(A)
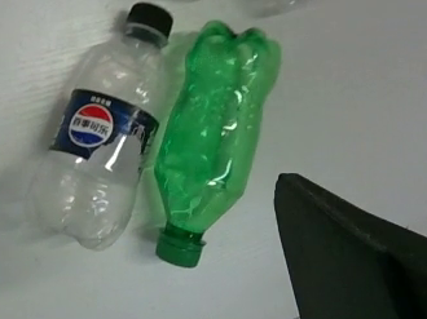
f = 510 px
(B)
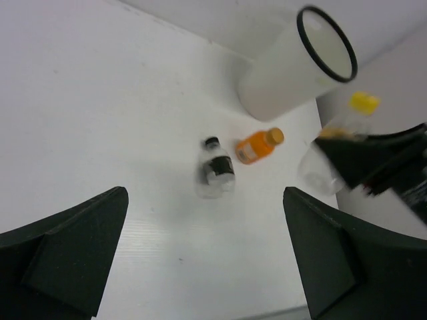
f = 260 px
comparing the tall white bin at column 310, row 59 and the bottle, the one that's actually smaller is the bottle.
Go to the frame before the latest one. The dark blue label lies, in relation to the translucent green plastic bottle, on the left side of it in the image.
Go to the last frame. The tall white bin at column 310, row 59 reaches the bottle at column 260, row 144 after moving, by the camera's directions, 91 mm to the left, 168 mm down and 63 mm forward.
